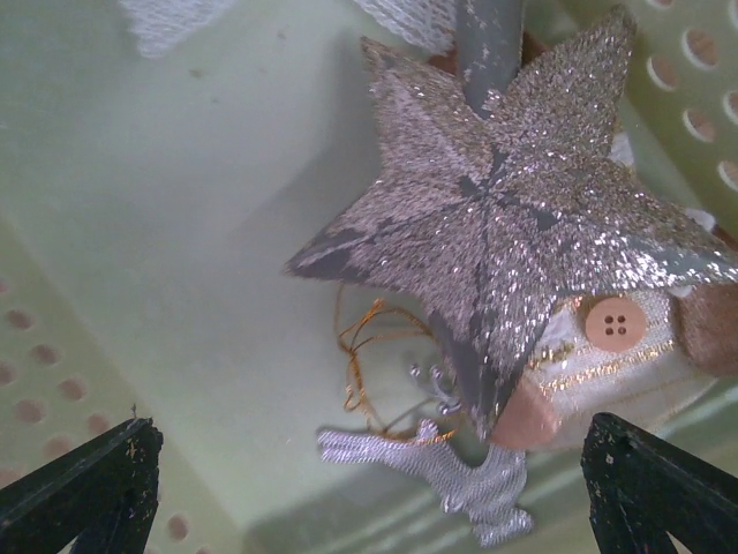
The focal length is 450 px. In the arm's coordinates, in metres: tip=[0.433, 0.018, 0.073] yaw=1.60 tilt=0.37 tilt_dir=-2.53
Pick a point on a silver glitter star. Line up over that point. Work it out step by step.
Silver glitter star: at (492, 218)
Going straight down, the gripper lands at: (405, 363)
Offset right in the image ~ 0.025 m
Offset up in the image ~ 0.046 m
Image right, in the arm's axes = (cos(yaw), sin(yaw)) = (cos(1.60), sin(1.60)) = (-0.029, 1.000)
Image up, in the arm's axes = (-sin(yaw), cos(yaw)) = (-1.000, -0.029)
Move = offset right * image right + offset up * image up = 0.025 * (-0.029, 1.000) + 0.046 * (-1.000, -0.029) = (-0.047, 0.024) m
Target = tip + move = (0.433, 0.018) + (-0.047, 0.024) = (0.386, 0.042) m
Length of the move = sqrt((-0.047)**2 + 0.024**2) = 0.053 m
Lined up before moving (within 0.02 m)? 0.053 >= 0.02, so no
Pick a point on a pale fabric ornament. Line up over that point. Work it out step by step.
Pale fabric ornament: at (163, 23)
Going straight down, the gripper lands at: (405, 363)
Offset right in the image ~ -0.070 m
Offset up in the image ~ 0.106 m
Image right, in the arm's axes = (cos(yaw), sin(yaw)) = (cos(1.60), sin(1.60)) = (-0.029, 1.000)
Image up, in the arm's axes = (-sin(yaw), cos(yaw)) = (-1.000, -0.029)
Move = offset right * image right + offset up * image up = -0.070 * (-0.029, 1.000) + 0.106 * (-1.000, -0.029) = (-0.104, -0.073) m
Target = tip + move = (0.433, 0.018) + (-0.104, -0.073) = (0.329, -0.055) m
Length of the move = sqrt((-0.104)**2 + (-0.073)**2) = 0.127 m
Lined up before moving (within 0.02 m)? 0.127 >= 0.02, so no
